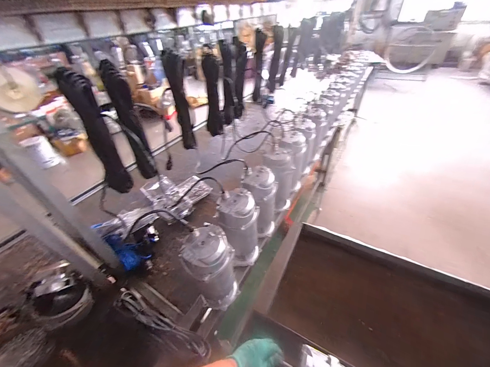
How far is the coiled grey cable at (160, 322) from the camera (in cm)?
63.5
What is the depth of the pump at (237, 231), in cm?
74.2
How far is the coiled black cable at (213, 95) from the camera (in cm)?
90.7
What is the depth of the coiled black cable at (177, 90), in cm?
75.5
